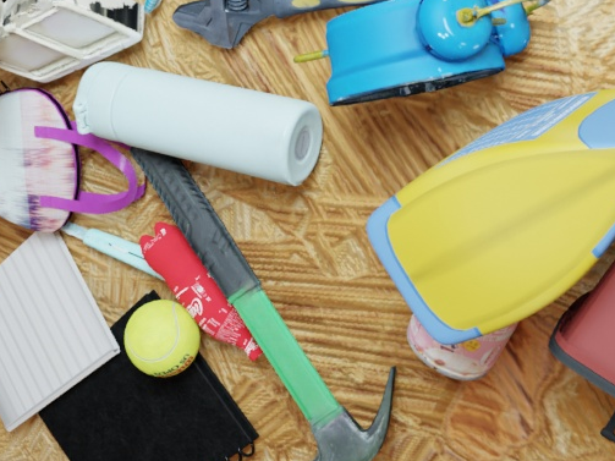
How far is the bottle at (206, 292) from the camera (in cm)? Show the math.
Opposite edges: (155, 225), (256, 360)
Real size parallel to the image plane ≈ 14.4 cm
Size in the image = √((256 − 155)² + (360 − 225)²) = 169 px
Focal length ≈ 1120 px
Depth = focal length × real size ÷ size in the image = 1120 × 14.4 ÷ 169 = 95.4 cm
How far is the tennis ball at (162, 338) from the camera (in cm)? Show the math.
Opposite edges: (161, 298), (161, 377)
Real size parallel to the image plane ≈ 6.8 cm
Size in the image = 377 − 298 = 79 px
Depth = focal length × real size ÷ size in the image = 1120 × 6.8 ÷ 79 = 96.4 cm
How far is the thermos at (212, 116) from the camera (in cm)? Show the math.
Opposite edges: (74, 97), (321, 147)
Real size parallel to the image plane ≈ 20.1 cm
Size in the image = √((321 − 74)² + (147 − 97)²) = 252 px
Depth = focal length × real size ÷ size in the image = 1120 × 20.1 ÷ 252 = 89.3 cm
